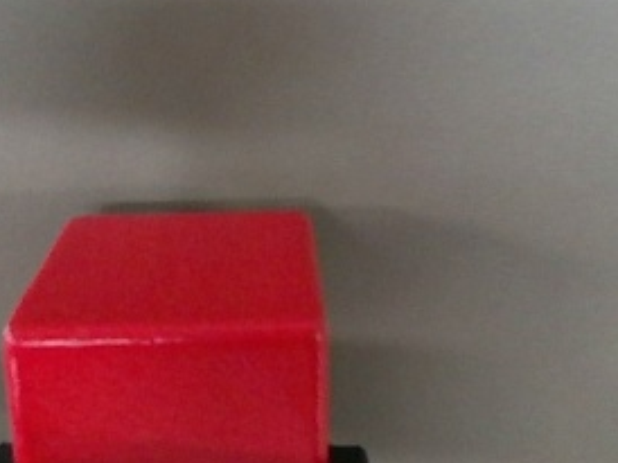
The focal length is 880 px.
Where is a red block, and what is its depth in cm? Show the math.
Position in the image: (168, 333)
Opposite edges: (10, 399), (325, 399)
Apparent size = 325 - 10 = 315 px
Real size: about 4.8 cm
Depth = focal length * real size / apparent size = 880 * 4.8 / 315 = 13.4 cm
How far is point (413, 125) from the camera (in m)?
0.18
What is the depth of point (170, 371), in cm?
13.2
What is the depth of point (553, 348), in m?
0.20
